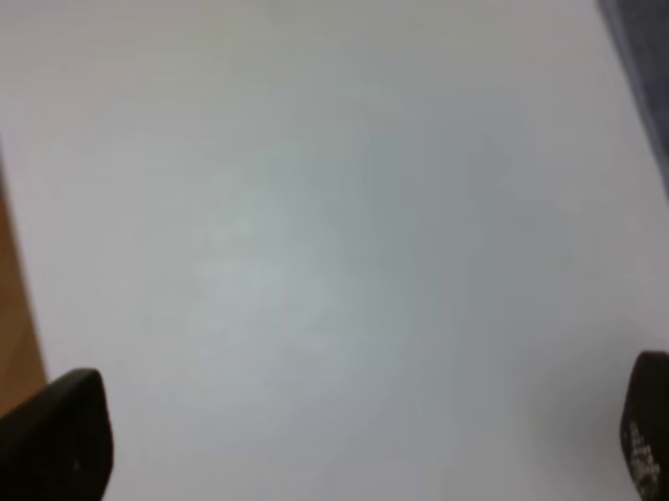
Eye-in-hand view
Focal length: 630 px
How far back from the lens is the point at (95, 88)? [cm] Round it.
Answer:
47 centimeters
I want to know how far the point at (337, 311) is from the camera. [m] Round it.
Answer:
0.41 meters
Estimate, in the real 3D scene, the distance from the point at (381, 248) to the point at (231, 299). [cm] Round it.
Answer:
11 centimeters
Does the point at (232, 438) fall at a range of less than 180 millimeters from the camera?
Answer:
no
